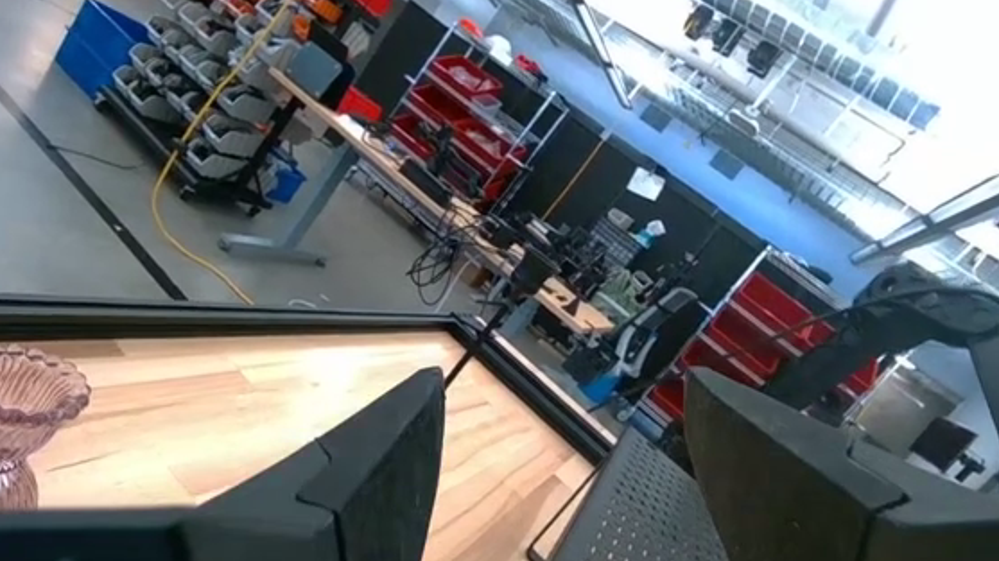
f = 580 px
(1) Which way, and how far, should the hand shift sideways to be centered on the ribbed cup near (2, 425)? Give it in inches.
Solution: left by 7
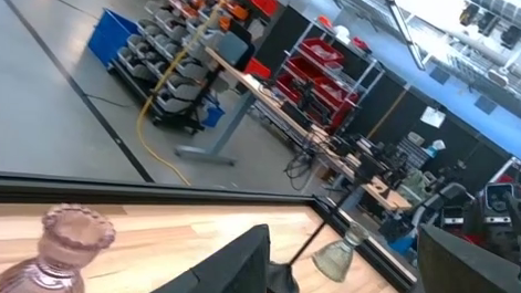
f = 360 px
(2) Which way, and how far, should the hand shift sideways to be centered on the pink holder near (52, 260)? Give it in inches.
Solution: left by 6
